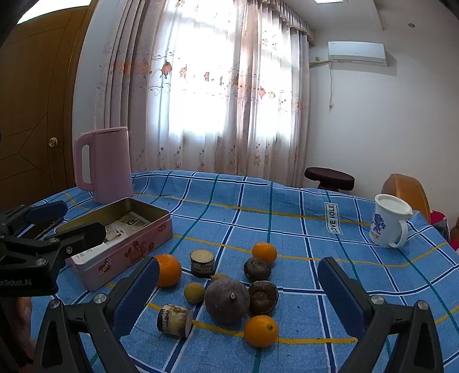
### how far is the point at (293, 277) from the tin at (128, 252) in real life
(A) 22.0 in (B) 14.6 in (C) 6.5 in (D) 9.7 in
(D) 9.7 in

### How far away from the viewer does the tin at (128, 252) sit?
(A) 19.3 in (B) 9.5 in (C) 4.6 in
(B) 9.5 in

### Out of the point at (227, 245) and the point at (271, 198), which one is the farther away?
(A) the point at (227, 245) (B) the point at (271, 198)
(B) the point at (271, 198)

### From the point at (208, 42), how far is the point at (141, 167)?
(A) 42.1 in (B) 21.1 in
(A) 42.1 in

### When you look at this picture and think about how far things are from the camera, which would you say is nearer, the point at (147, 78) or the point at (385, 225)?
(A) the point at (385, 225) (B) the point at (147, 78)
(A) the point at (385, 225)

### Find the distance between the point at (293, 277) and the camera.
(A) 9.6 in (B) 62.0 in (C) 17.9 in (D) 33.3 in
(A) 9.6 in

